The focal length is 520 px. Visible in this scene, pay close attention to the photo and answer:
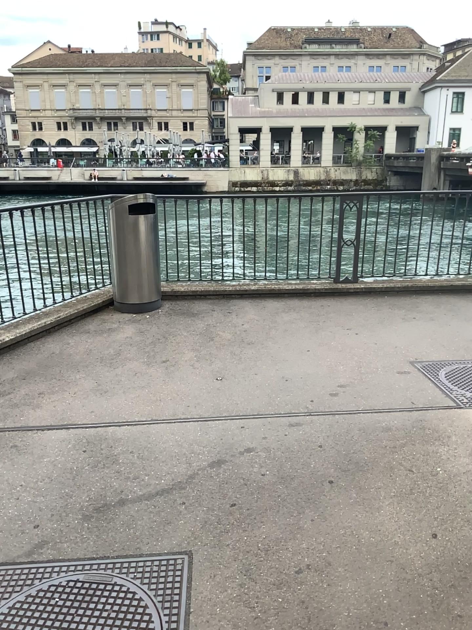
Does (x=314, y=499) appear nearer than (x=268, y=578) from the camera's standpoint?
No

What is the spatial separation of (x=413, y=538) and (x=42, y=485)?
5.69 feet

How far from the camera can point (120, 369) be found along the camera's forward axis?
3904 mm

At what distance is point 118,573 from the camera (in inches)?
80.0

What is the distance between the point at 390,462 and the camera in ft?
8.65

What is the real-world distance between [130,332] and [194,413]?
1.70 m

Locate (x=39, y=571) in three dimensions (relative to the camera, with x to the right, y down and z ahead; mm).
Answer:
(-773, 1037, 2059)

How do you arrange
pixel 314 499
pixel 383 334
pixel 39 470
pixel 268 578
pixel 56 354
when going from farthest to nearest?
pixel 383 334, pixel 56 354, pixel 39 470, pixel 314 499, pixel 268 578

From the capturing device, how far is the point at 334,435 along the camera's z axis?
9.55 ft

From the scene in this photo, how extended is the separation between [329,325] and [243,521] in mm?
2768

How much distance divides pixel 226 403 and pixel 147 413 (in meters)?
0.50

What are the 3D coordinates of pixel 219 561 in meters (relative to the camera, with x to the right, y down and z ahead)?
(-0.06, 1.00, 2.06)

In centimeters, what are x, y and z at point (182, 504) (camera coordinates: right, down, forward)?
(-24, 90, 240)

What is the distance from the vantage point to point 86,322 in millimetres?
4957

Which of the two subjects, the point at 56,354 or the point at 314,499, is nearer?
the point at 314,499

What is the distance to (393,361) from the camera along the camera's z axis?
12.9ft

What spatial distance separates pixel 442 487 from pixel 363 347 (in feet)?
6.16

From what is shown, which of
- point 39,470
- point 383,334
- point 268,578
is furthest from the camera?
point 383,334

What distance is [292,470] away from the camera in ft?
8.55

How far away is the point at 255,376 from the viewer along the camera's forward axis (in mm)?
3742

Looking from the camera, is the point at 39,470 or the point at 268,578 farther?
the point at 39,470

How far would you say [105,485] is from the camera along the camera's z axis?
2.55 metres

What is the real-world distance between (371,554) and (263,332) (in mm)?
2717
